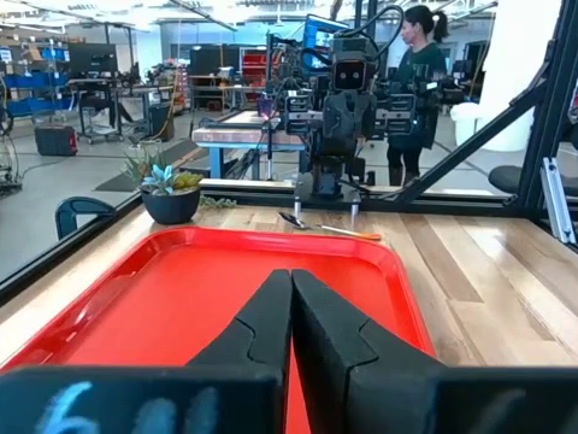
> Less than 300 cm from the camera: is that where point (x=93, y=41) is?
no
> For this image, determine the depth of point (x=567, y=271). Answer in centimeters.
54.6
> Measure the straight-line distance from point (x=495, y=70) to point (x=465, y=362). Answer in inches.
176.2
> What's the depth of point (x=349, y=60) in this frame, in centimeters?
57.3
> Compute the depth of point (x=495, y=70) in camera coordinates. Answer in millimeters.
4084
